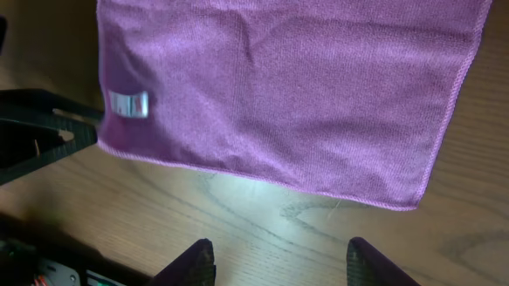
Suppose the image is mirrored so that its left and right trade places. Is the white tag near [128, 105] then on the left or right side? Right
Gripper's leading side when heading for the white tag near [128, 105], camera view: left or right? Left
